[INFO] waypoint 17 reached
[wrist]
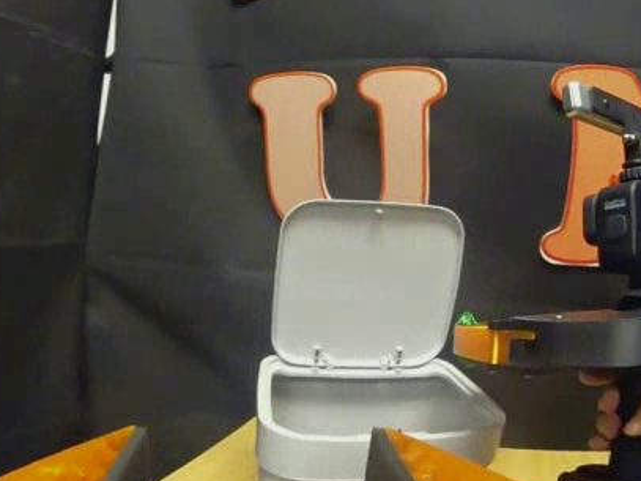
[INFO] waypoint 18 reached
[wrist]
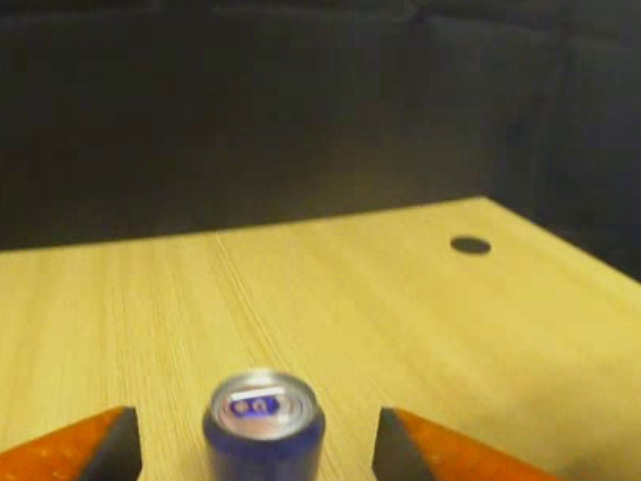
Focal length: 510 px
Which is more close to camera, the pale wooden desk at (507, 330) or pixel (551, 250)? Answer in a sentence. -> The pale wooden desk at (507, 330) is nearer the lens.
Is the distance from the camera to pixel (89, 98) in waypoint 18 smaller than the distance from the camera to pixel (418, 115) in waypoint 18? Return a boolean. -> True
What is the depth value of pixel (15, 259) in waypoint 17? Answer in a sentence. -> I'd say 72.2 centimetres.
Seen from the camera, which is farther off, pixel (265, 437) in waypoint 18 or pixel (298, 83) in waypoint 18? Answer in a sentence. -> Pixel (298, 83) in waypoint 18 is deeper.
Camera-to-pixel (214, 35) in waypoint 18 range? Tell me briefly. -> About 49.9 centimetres.
